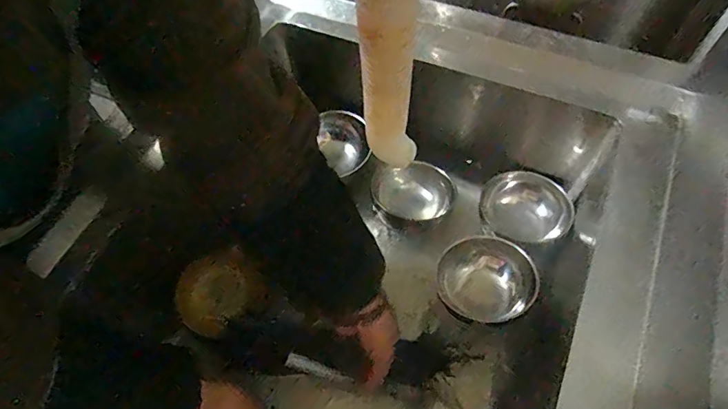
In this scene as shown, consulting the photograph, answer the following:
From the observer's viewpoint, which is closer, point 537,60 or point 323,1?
point 537,60

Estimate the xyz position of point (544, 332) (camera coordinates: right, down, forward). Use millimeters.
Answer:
(194, 138, 498)

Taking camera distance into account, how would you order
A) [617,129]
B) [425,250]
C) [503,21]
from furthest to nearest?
[425,250], [503,21], [617,129]

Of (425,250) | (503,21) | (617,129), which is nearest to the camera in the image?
(617,129)

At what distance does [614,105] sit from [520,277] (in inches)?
8.30

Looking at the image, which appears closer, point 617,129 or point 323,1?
point 617,129

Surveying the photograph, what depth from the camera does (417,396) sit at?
52.6 centimetres

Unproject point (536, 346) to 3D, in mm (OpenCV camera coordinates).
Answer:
(184, 153, 499)

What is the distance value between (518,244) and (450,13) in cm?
28.2

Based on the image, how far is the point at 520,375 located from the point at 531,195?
231 millimetres

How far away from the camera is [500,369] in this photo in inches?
20.10

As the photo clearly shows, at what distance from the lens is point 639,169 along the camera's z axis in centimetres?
46.9

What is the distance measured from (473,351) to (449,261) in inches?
4.14

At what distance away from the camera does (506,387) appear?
1.647 ft

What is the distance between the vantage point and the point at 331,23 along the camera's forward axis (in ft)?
1.865

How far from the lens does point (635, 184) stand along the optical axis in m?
0.461

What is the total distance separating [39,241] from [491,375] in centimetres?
45.0

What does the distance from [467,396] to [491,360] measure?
0.156 feet

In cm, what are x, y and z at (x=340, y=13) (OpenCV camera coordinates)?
(-2.9, -23.4, 56.8)

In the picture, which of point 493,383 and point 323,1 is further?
point 323,1

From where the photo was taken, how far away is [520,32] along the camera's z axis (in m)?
0.532

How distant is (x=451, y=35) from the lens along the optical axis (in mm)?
528

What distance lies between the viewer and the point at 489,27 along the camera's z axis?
53.7 cm
